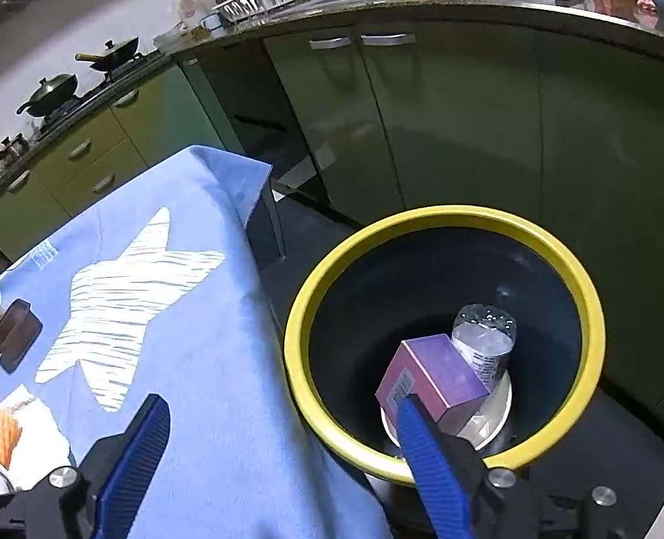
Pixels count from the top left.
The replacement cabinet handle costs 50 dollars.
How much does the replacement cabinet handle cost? 50 dollars
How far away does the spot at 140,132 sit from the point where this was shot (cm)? 163.3 centimeters
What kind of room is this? It is a kitchen with green cabinets along the wall.
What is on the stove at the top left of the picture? Dark cooking pans
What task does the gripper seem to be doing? Putting items into a container
